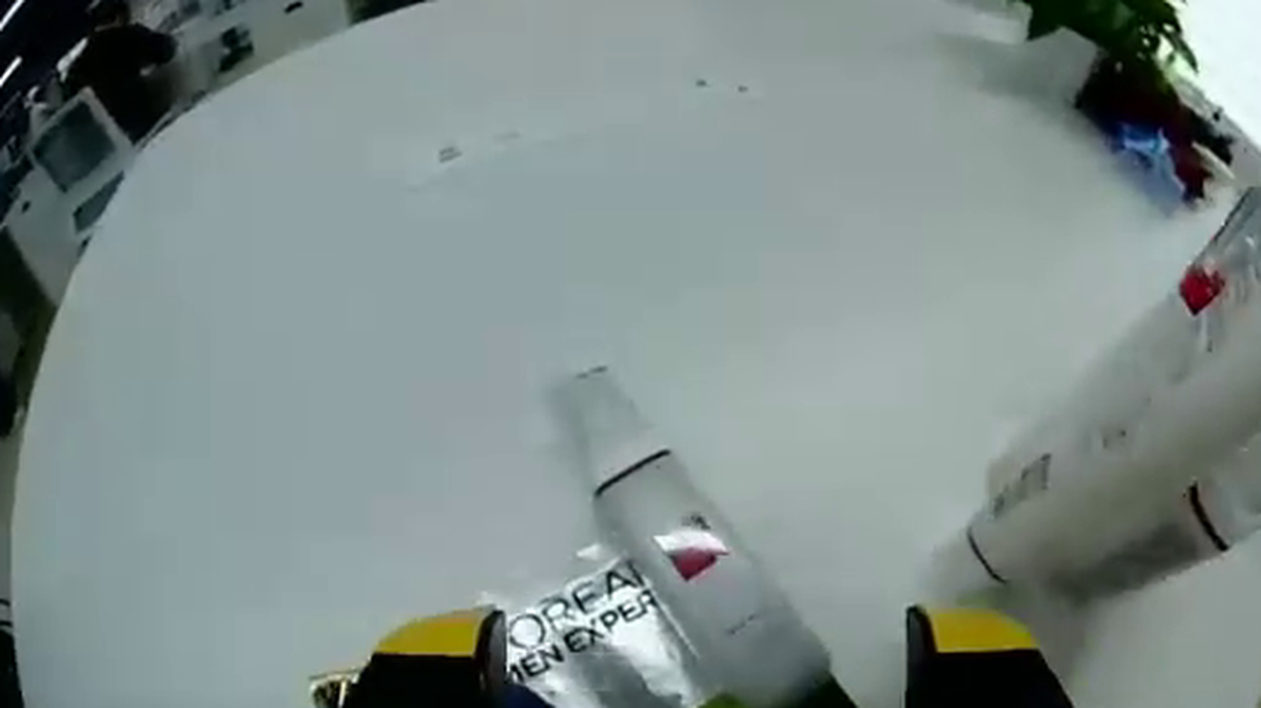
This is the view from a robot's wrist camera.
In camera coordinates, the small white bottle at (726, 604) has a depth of 13 centimeters.
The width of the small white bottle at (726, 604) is 3 centimeters.
